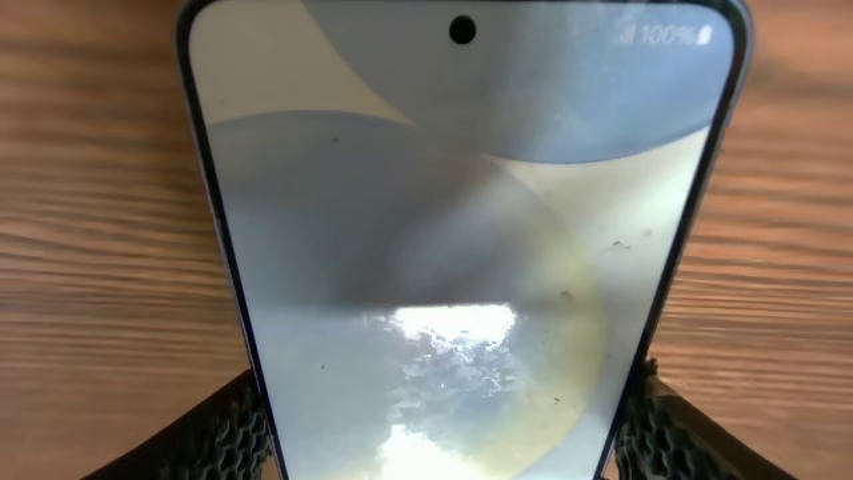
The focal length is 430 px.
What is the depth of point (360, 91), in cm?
6.0
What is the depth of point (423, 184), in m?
0.066
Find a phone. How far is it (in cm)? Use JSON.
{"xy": [453, 200], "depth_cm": 6.7}
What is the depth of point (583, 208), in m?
0.067
